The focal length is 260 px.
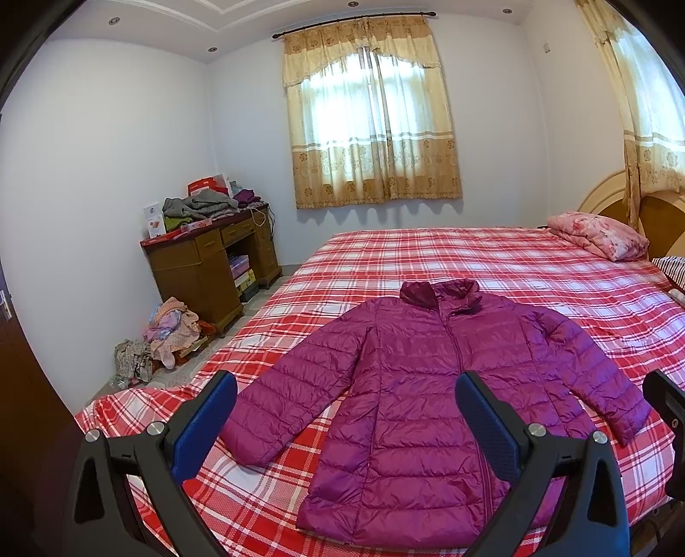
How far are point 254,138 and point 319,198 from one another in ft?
3.173

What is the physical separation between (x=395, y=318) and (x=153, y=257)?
195.4 cm

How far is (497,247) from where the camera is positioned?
108.0 centimetres

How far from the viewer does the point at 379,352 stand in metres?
0.493

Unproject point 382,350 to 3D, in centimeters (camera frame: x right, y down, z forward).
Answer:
(7.5, 10.2, 49.8)

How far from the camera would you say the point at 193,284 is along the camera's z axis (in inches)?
66.23

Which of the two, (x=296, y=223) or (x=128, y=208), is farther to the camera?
(x=296, y=223)

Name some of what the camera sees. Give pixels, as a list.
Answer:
- curtained window [370, 124]

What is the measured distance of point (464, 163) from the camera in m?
1.940

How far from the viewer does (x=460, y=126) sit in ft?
5.887

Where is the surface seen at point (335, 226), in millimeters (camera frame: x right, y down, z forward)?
(-76, -668, 2494)

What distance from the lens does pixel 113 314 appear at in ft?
4.465

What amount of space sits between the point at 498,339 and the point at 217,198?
219.5 cm

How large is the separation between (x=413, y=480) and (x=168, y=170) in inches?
101.25

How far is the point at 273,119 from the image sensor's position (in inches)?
83.71

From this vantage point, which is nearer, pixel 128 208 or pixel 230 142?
pixel 128 208

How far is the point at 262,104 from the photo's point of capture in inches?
81.38

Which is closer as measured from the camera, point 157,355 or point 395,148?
point 157,355
